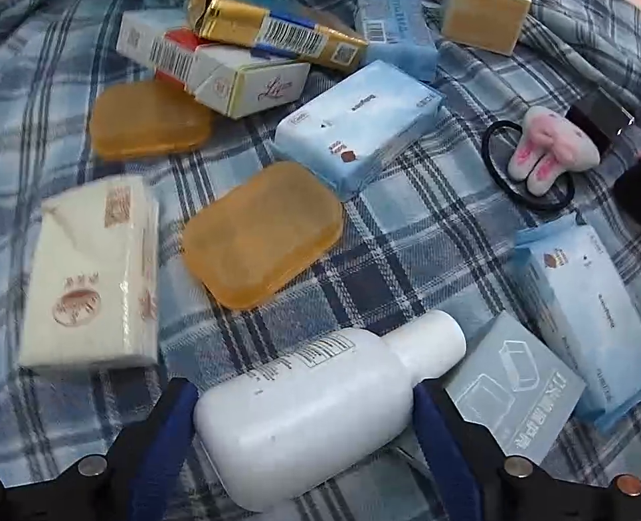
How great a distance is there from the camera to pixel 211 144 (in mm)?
199

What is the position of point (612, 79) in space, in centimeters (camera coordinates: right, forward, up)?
(21.3, 21.8, 13.3)

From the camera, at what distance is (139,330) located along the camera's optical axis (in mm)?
138

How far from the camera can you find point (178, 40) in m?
0.164

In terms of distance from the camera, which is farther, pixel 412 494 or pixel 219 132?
pixel 219 132

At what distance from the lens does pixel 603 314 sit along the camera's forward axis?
14.1 centimetres

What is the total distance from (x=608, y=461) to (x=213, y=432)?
0.168m

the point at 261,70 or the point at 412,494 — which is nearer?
the point at 412,494

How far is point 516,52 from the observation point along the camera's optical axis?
0.814 ft

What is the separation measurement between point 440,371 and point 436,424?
39 mm

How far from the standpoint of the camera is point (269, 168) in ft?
0.548

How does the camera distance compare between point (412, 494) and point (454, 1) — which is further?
point (454, 1)

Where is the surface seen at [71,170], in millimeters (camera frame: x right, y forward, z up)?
(-133, 187, 50)

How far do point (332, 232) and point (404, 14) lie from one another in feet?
0.524

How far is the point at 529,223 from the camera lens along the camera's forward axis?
0.182m

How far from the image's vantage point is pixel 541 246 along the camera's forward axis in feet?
0.508

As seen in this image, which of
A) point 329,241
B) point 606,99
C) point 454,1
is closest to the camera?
point 329,241

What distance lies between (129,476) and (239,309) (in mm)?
93

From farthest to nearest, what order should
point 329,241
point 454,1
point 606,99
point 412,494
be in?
point 454,1, point 606,99, point 329,241, point 412,494

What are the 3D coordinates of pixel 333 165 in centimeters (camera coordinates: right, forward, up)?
(0.6, 16.7, 4.0)

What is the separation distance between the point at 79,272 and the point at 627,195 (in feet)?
0.900

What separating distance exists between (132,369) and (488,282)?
0.155 metres

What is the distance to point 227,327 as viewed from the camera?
0.516 feet
